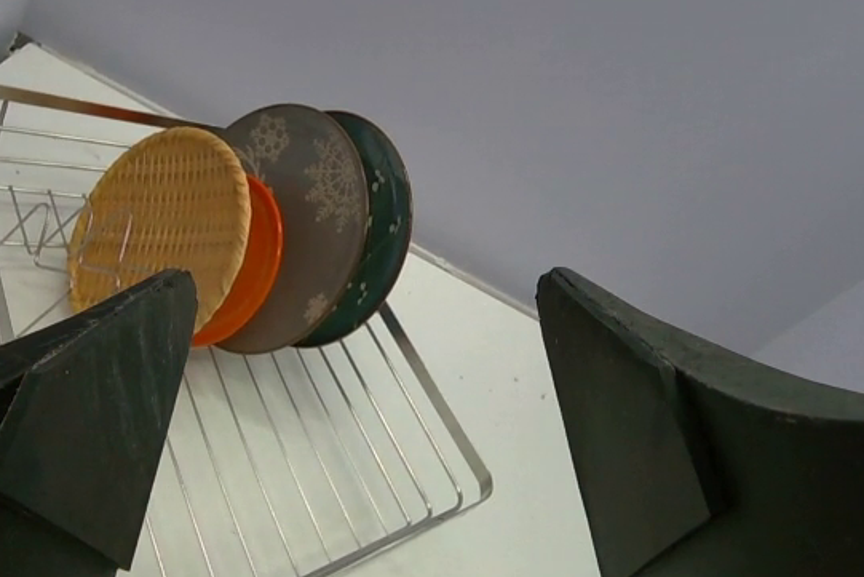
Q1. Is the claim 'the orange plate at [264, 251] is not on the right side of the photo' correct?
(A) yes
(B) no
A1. A

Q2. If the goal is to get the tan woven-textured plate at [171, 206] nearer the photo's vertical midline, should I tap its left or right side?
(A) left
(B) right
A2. A

